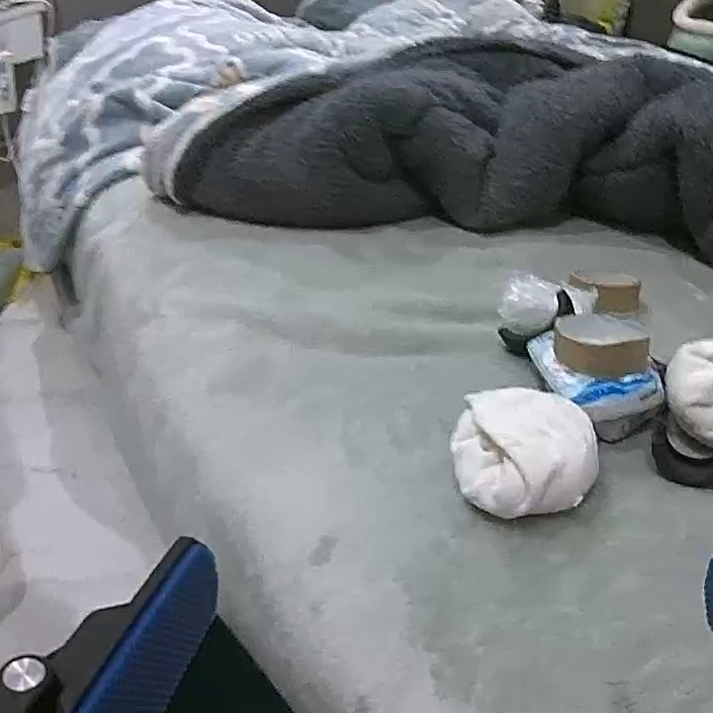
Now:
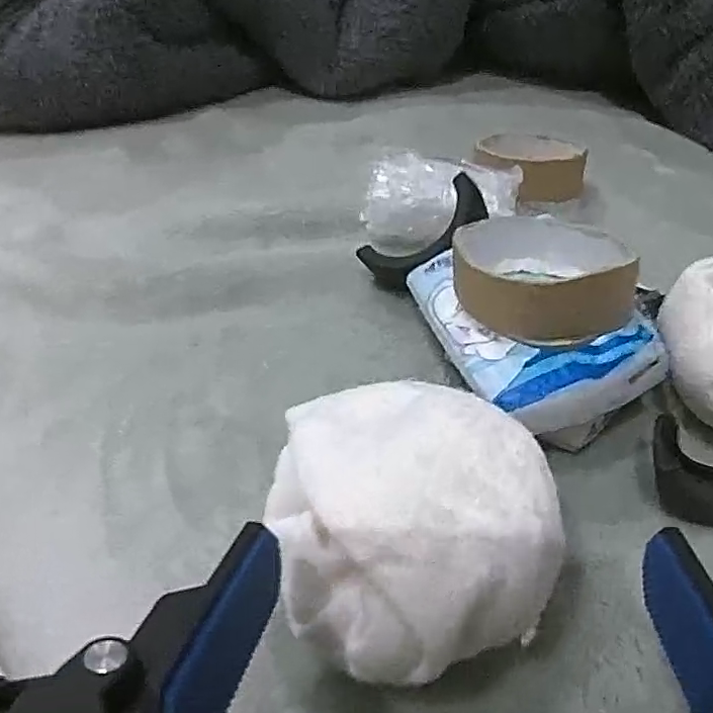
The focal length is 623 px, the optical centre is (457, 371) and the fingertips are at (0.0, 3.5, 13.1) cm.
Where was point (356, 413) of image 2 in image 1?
[503, 397]
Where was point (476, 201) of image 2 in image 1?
[569, 306]
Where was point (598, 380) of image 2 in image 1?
[623, 395]
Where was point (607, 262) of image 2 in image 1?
[633, 337]
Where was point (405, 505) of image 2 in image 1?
[526, 426]
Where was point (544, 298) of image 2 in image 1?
[599, 353]
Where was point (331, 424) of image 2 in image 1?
[490, 400]
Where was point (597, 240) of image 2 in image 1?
[630, 329]
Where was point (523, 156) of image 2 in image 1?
[599, 282]
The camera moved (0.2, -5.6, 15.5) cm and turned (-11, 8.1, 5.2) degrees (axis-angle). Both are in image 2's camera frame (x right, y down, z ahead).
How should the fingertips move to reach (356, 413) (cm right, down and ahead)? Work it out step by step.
In image 1: (503, 397)
Lens distortion: small
Without the rotation = (503, 397) rotated by (11, -8.1, -5.2) degrees = (411, 276)
Disparity in y = 276 − 413 = -137 px
Pixels from centre = 276 − 371 = -95 px
Depth = (focal length × move down − pixels from centre × move ahead) / disparity = (623 × (-5.6) − (-95) × 15.5) / (-137) = (-3488.8 − (-1472.5)) / (-137) = -2016.3 / (-137) = 14.7 cm
Right of the camera = (x − centre x) × depth / focal length = (356 − 457) × 14.7 / 623 = -2.4 cm
Down from the camera = (y − centre y) × depth / focal length = (413 − 371) × 14.7 / 623 = 1.0 cm
From the fingertips = (right, down, depth) − fingertips = (-2.4, 1.0, 14.7) − (0.0, 3.5, 13.1) = (-2.4, -2.5, 1.6) cm
Would the fingertips close on that exact spot? no
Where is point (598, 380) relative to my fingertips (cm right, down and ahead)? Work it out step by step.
In image 1: (623, 395)
Lens distortion: small
Without the rotation = (623, 395) rotated by (11, -8.1, -5.2) degrees = (529, 264)
Disparity in y = 264 − 380 = -116 px
Pixels from centre = 264 − 371 = -107 px
Depth = (focal length × move down − pixels from centre × move ahead) / disparity = (623 × (-5.6) − (-107) × 15.5) / (-116) = (-3488.8 − (-1658.5)) / (-116) = -1830.3 / (-116) = 15.8 cm
Right of the camera = (x − centre x) × depth / focal length = (598 − 457) × 15.8 / 623 = 3.6 cm
Down from the camera = (y − centre y) × depth / focal length = (380 − 371) × 15.8 / 623 = 0.2 cm
From the fingertips = (right, down, depth) − fingertips = (3.6, 0.2, 15.8) − (0.0, 3.5, 13.1) = (3.6, -3.3, 2.7) cm
Would the fingertips close on that exact spot? no
